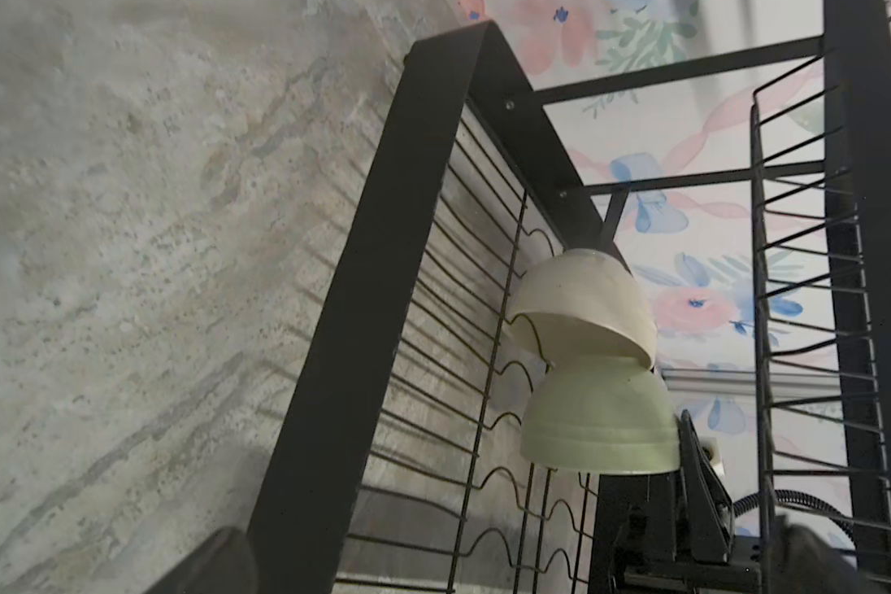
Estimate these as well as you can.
Relative to the end effector, the cream bowl at x=578, y=299 falls on the right.
The distance separating the green bowl at x=593, y=417 from the fingertips is 0.252 m.
From the end effector fingertips to the rack at x=338, y=333 it is 0.157 m.
